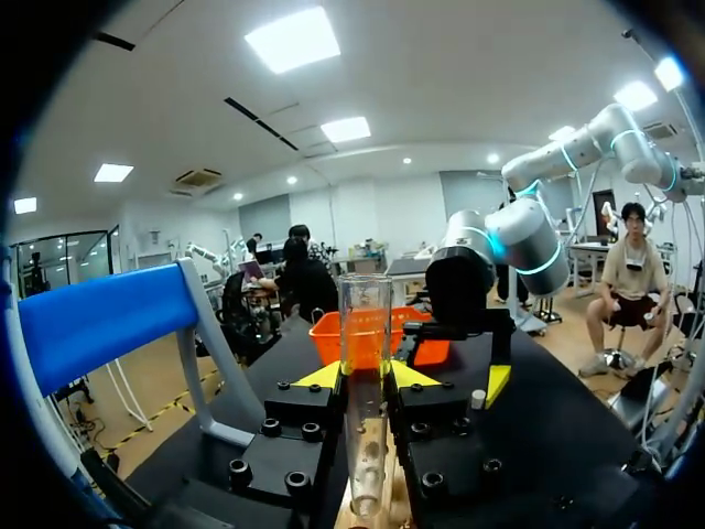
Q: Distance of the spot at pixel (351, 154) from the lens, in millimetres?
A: 3549
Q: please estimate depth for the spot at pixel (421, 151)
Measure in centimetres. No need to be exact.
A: 360
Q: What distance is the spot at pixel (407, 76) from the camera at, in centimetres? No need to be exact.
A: 166
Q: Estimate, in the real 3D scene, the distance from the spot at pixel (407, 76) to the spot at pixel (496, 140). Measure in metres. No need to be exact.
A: 2.41
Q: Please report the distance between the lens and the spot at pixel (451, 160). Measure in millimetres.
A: 4047
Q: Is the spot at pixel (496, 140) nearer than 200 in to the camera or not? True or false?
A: True
